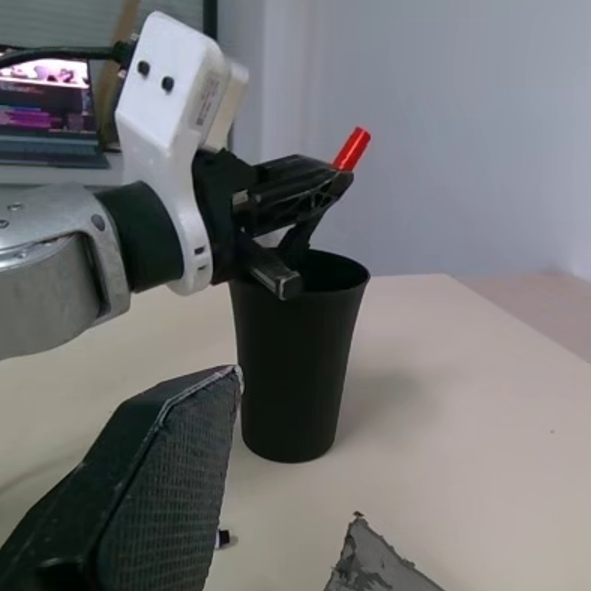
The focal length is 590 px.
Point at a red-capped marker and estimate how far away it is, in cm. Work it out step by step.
Position in the image: (350, 155)
Endpoints: (340, 170), (365, 129)
Size in pixels = sqrt((365 - 340)^2 + (170 - 129)^2) = 48 px
Physical size: about 2.7 cm
Distance from the camera = focal length * physical size / size in pixels = 590 * 2.7 / 48 = 33.2 cm
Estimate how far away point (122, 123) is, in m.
0.248
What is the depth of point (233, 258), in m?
0.277
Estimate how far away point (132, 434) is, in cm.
7.0
